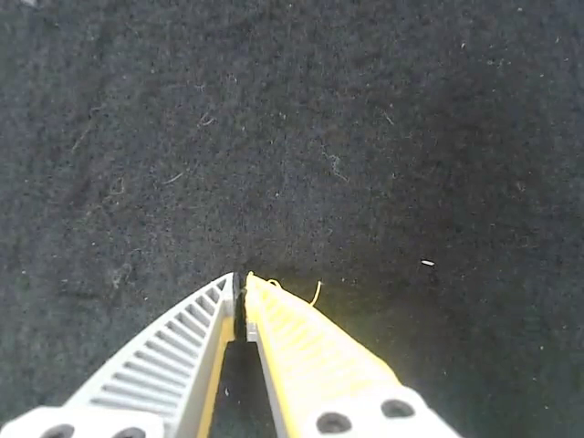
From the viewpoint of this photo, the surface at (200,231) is 16.4 centimeters away.
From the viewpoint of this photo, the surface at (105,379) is 8.5 centimeters away.
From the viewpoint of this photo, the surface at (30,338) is 15.6 centimeters away.
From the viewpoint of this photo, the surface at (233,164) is 16.9 centimeters away.
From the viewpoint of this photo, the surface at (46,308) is 15.7 centimeters away.
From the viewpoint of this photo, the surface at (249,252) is 16.3 centimeters away.
